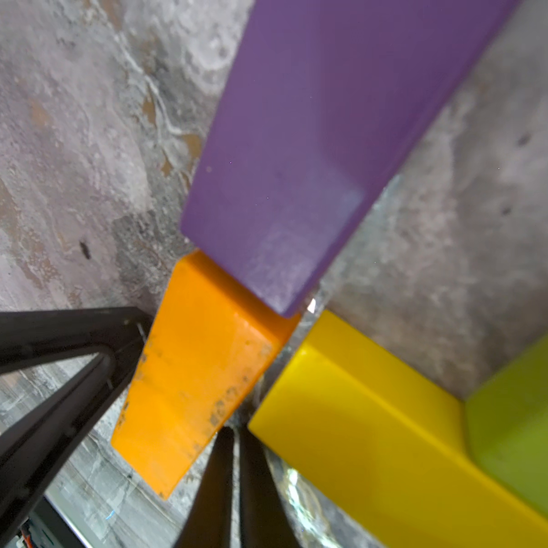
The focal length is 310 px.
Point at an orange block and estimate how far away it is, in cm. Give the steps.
Position in the image: (197, 375)
Endpoints: (143, 351), (235, 409)
Size in pixels = √((235 - 143)² + (409 - 351)²) = 109 px
Actual size ≈ 2.8 cm
Distance from the camera = focal length × actual size / size in pixels = 310 × 2.8 / 109 = 8.0 cm
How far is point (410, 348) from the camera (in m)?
0.062
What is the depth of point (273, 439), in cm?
6.9
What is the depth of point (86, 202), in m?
0.099
